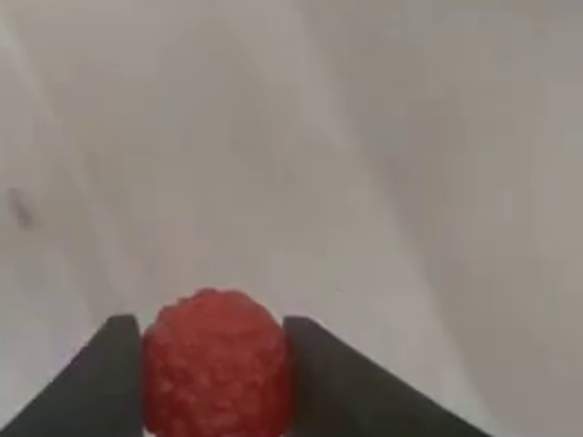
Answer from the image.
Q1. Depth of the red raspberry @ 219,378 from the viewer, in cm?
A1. Maybe 8.9cm.

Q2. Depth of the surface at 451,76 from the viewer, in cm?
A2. Maybe 14.4cm.

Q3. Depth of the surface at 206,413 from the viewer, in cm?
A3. Maybe 8.8cm.

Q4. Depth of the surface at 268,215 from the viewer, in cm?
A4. Maybe 14.5cm.

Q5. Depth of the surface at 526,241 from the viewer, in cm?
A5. Maybe 15.5cm.

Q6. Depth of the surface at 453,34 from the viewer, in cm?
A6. Maybe 14.2cm.

